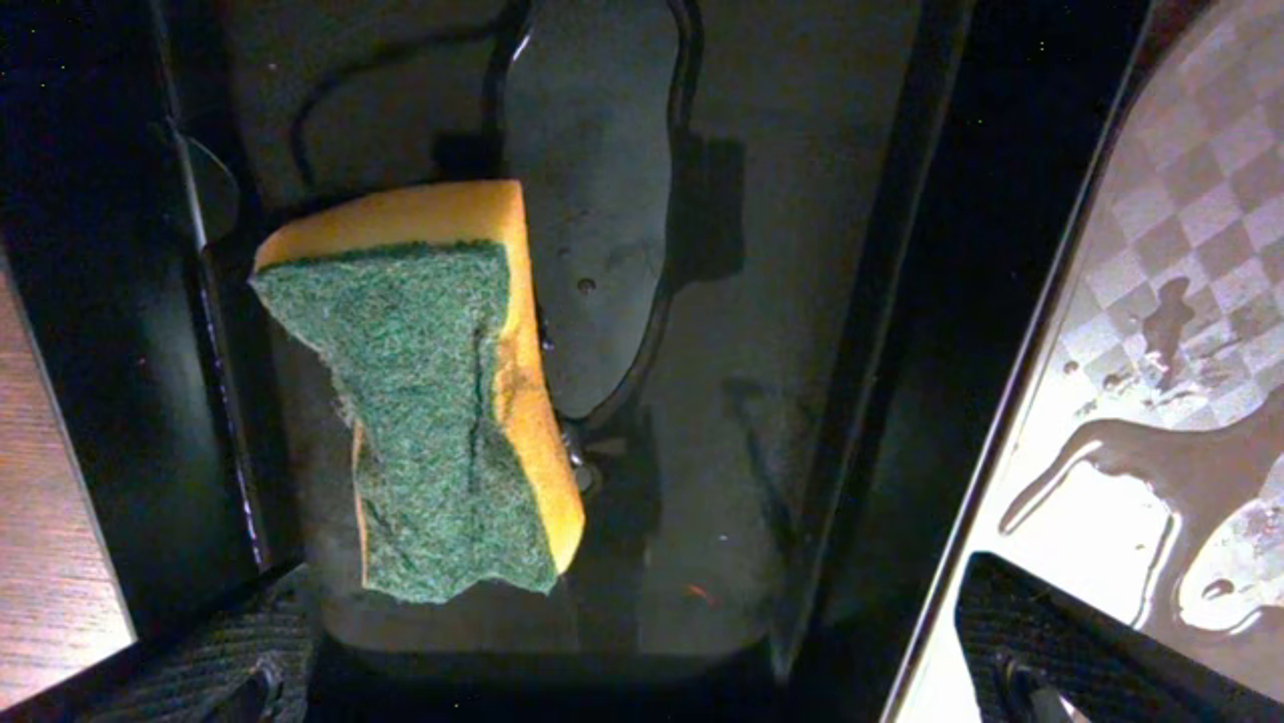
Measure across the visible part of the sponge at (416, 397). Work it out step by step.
Physical span: about 9.4 cm
Edge pixels: (378, 196), (455, 594)
Apparent span = sqrt((455 - 378)^2 + (594 - 196)^2) = 405 px
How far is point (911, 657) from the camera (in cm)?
16.5
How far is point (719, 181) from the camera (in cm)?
15.3
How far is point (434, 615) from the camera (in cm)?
20.7
